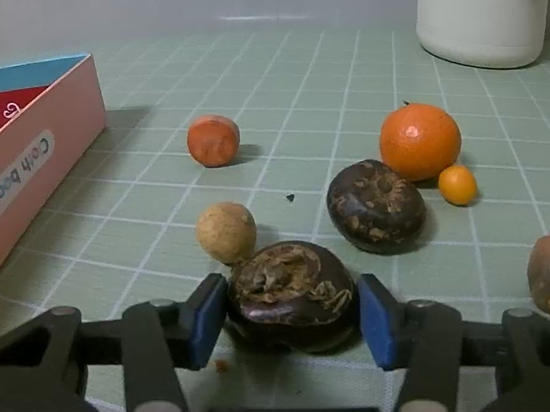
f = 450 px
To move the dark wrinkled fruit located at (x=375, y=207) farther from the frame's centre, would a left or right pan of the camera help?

left

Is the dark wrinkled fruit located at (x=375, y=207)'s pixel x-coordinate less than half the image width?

no

